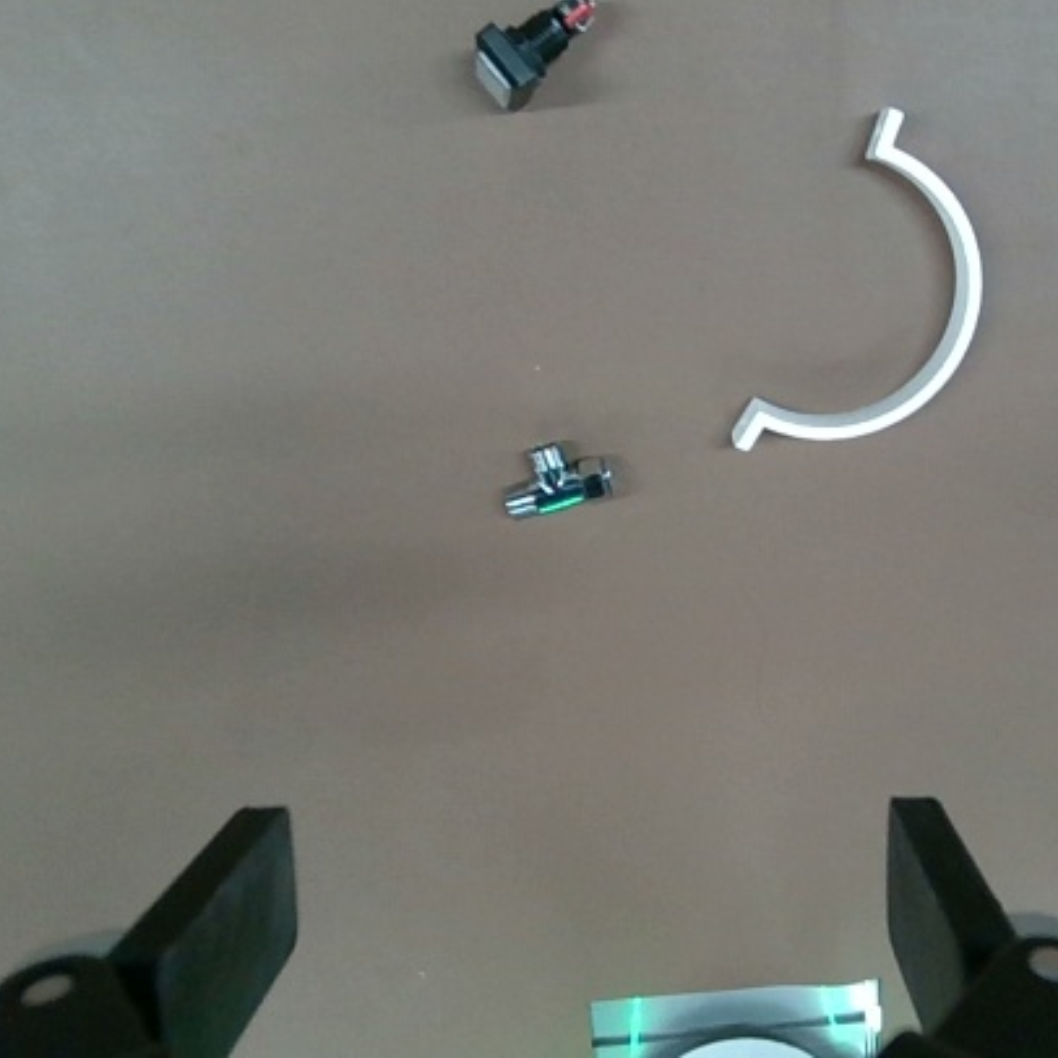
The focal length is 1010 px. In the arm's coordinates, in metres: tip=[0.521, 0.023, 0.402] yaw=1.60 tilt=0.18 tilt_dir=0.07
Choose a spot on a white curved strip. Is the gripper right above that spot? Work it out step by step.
White curved strip: pixel (764, 418)
Going straight down, the gripper lands at: (634, 363)
Gap right in the image: about 0.069 m
Gap up in the image: about -0.027 m
Image right, in the arm's axes = (cos(yaw), sin(yaw)) = (cos(1.60), sin(1.60)) = (-0.029, 1.000)
Image up, in the arm's axes = (-sin(yaw), cos(yaw)) = (-1.000, -0.029)
Move = gap right * image right + gap up * image up = 0.069 * (-0.029, 1.000) + (-0.027) * (-1.000, -0.029) = (0.025, 0.070) m
New position = tip + move = (0.521, 0.023) + (0.025, 0.070) = (0.546, 0.093) m
Distance to move = sqrt(0.025^2 + 0.070^2) = 0.074 m
Lined up (within 0.02 m)? 0.074 >= 0.02, so no
